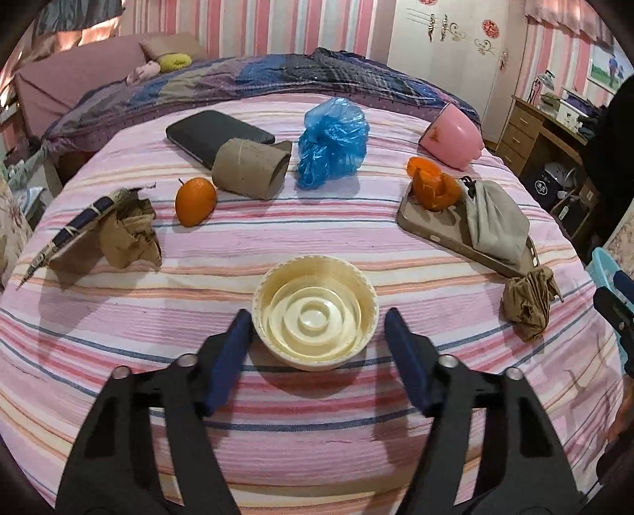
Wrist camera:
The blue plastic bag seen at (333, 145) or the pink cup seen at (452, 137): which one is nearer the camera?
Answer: blue plastic bag
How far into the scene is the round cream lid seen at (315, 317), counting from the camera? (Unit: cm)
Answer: 12.1
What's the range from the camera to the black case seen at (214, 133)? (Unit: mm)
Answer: 241
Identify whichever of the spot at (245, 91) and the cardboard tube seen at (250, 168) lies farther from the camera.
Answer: spot at (245, 91)
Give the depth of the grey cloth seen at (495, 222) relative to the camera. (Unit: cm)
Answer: 16.1
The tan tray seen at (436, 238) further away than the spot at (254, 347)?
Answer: yes
